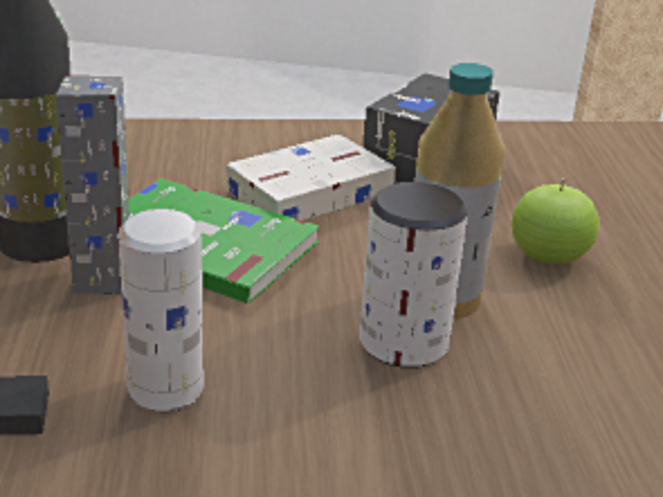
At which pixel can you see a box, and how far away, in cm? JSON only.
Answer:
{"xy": [309, 178], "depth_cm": 93.0}

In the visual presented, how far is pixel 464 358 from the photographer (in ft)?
2.471

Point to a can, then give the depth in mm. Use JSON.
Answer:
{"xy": [162, 309], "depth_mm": 628}

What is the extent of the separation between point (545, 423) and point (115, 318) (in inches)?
12.79

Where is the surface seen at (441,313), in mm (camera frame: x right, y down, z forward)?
(77, 46, 718)

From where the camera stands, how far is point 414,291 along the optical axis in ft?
2.297

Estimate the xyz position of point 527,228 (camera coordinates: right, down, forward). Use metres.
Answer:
(0.159, -0.017, 0.851)

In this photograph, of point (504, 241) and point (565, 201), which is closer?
point (565, 201)

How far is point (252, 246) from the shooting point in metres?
0.844

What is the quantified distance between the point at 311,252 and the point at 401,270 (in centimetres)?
18.9

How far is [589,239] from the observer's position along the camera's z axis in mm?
850

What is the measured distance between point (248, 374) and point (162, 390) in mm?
78

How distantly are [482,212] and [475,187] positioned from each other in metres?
0.024

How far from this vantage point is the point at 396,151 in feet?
3.213

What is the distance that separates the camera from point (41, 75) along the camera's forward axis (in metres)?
0.754

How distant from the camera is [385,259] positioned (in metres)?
0.697

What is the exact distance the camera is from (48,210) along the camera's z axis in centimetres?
81.1
